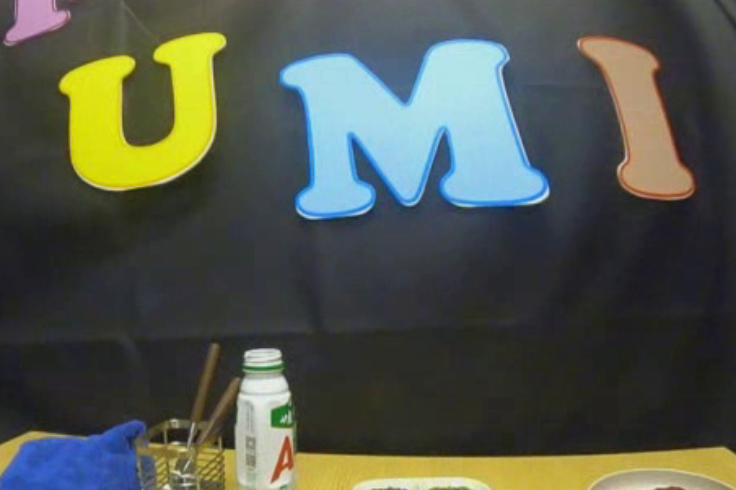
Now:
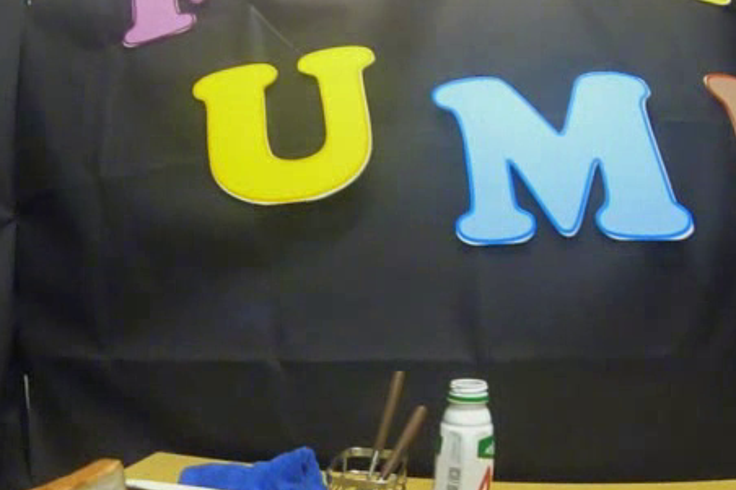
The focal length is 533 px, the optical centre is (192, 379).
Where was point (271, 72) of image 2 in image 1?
[129, 63]
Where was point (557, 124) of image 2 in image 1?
[404, 95]
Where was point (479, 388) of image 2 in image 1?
[272, 356]
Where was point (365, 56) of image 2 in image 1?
[217, 41]
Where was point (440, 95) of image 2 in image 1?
[287, 74]
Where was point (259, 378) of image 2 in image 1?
[114, 357]
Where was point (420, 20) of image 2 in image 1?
[280, 2]
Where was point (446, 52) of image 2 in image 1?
[300, 32]
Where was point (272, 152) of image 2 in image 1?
[125, 139]
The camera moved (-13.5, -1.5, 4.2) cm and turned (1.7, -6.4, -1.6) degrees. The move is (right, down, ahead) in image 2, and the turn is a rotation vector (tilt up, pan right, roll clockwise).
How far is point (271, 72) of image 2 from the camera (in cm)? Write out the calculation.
Match in image 1: (129, 63)
Lens distortion: too large to triangulate
Depth: about 74.0 cm
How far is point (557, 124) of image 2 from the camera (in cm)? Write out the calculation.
Match in image 1: (404, 95)
Lens distortion: too large to triangulate
Depth: about 53.0 cm
